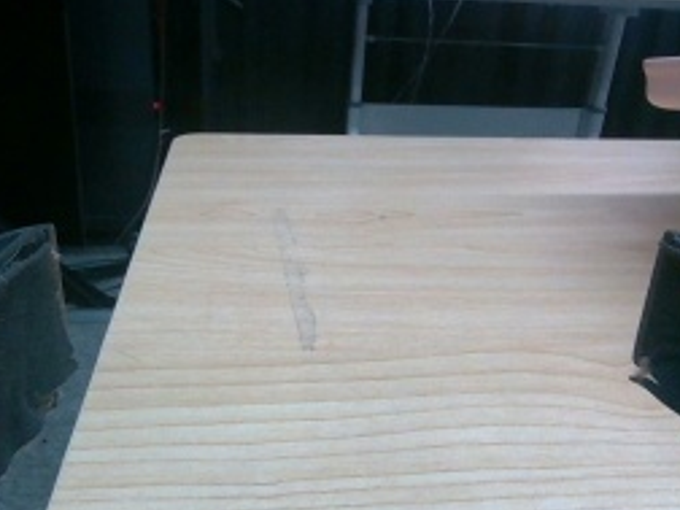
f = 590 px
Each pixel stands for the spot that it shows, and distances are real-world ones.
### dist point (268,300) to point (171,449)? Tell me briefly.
approx 4.1 inches

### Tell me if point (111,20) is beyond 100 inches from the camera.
No.

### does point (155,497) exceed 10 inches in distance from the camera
No.

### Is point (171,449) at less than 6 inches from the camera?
No.

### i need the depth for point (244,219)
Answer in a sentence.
It's roughly 14.9 inches from the lens.

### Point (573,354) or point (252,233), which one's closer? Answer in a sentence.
Point (573,354) sits closer.

